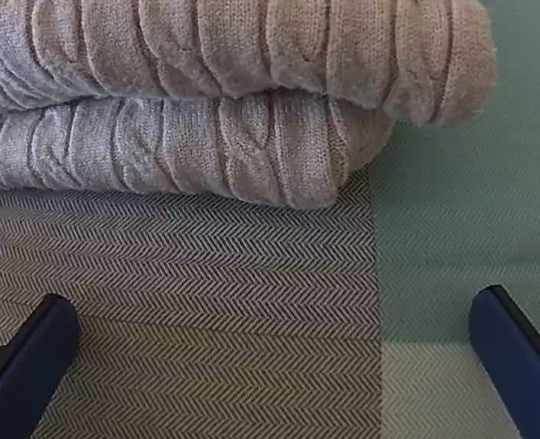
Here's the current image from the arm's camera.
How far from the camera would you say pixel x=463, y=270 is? 5.5 inches
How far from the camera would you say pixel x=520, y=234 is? 5.7 inches
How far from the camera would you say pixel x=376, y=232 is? 5.7 inches
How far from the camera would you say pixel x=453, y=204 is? 5.9 inches
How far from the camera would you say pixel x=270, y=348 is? 5.2 inches
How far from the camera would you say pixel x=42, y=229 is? 5.8 inches
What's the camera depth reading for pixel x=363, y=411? 4.8 inches
